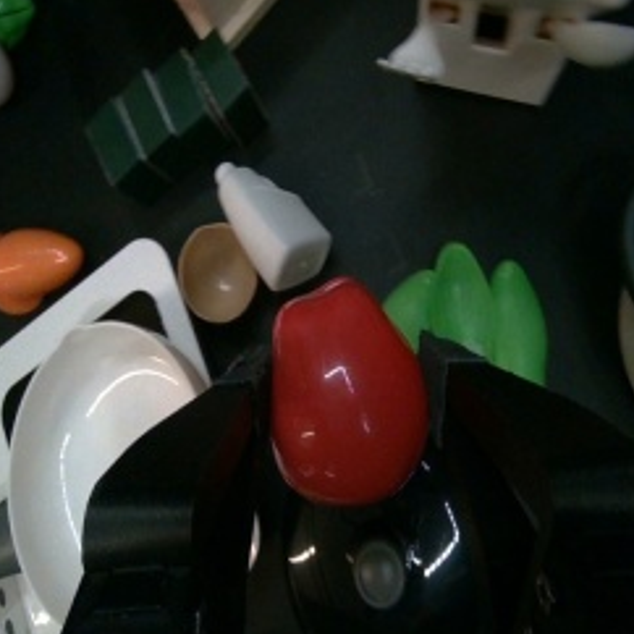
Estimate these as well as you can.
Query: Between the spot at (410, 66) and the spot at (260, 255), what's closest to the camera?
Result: the spot at (410, 66)
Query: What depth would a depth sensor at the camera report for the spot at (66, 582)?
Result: 21.3 cm
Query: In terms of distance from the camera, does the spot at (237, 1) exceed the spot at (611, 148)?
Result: yes
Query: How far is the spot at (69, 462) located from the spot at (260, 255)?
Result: 13.5 cm
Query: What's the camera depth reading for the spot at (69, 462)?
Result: 22.6 cm
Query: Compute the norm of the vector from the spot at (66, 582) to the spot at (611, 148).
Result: 33.4 cm
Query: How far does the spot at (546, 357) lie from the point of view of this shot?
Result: 20.9 cm
